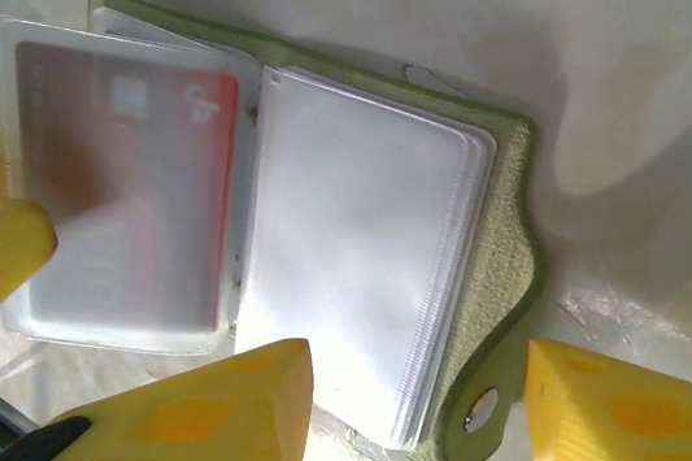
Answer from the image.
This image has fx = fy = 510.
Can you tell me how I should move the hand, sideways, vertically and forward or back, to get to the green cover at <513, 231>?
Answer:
2 centimetres to the right, 1 centimetre up, 3 centimetres forward.
